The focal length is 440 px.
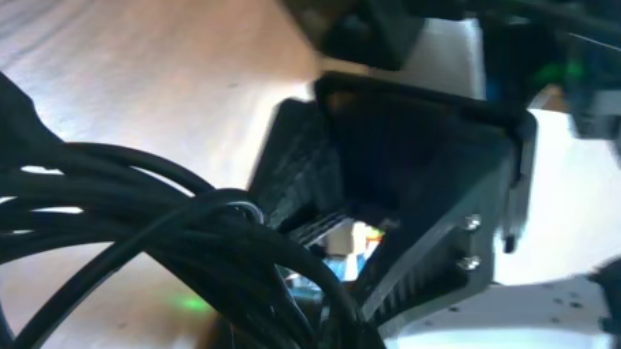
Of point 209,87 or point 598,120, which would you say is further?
point 209,87

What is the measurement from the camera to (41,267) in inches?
8.51

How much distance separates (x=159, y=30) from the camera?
29.2 centimetres

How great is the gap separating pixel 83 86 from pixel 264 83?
0.279m

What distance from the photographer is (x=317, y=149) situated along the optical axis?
0.600ft

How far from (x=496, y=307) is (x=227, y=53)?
0.326 m

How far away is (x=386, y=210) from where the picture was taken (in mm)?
193

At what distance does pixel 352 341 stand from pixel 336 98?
120mm

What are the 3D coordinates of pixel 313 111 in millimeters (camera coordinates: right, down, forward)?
(2, -26, 183)

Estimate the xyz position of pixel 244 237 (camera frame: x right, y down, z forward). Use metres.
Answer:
(-0.016, 0.016, 0.110)

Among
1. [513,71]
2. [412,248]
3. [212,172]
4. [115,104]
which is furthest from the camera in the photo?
[212,172]

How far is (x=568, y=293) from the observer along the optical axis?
36.3cm

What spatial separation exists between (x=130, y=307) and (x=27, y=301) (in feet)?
0.273

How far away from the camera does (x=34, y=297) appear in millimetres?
213

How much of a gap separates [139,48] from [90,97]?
53 mm

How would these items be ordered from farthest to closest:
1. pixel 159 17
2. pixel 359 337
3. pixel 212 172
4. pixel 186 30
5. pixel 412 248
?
pixel 212 172
pixel 186 30
pixel 159 17
pixel 412 248
pixel 359 337

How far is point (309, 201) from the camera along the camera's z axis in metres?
0.189

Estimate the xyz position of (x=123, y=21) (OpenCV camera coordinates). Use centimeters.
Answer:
(-10.2, -8.4, 25.8)

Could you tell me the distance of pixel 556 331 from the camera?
0.344m

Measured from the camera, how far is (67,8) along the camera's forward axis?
0.717ft

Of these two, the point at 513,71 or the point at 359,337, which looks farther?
the point at 513,71

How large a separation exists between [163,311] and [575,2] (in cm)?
31.6

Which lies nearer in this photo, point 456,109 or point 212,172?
point 456,109
